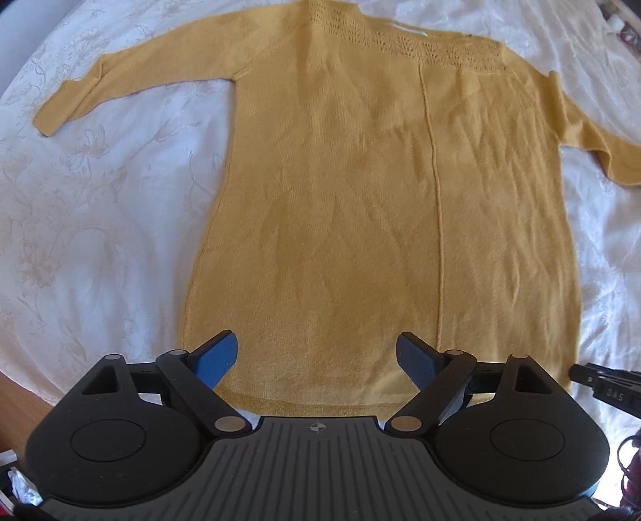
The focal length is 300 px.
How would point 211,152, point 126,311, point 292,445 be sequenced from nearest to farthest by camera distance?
1. point 292,445
2. point 126,311
3. point 211,152

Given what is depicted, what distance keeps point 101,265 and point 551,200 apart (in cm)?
48.3

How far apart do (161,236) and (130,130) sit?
0.141 metres

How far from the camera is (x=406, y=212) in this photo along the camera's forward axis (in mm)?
255

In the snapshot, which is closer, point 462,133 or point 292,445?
point 292,445

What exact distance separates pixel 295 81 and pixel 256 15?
0.146 m

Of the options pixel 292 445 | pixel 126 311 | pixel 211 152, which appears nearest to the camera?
pixel 292 445

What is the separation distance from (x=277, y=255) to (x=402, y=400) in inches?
6.30

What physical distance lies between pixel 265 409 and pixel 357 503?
0.202 meters

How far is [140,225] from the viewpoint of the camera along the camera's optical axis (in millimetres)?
242

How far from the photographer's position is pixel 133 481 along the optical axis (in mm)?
38

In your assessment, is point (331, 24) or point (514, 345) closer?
point (514, 345)

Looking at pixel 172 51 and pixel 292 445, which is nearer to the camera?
pixel 292 445

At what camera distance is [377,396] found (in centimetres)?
22.6

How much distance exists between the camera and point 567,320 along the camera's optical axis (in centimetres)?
23.9

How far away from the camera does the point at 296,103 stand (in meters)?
0.270

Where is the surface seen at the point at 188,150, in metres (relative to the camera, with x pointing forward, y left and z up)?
(0.259, 0.127, 0.117)

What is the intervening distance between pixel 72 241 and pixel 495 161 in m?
0.451

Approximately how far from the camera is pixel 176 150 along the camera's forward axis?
0.257 metres

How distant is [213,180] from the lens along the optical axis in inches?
10.09

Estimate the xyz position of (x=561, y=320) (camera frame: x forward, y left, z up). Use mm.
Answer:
(240, -262, -55)

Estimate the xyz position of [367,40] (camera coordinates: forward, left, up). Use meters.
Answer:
(0.282, -0.059, 0.277)

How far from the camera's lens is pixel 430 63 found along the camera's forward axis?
0.925 feet
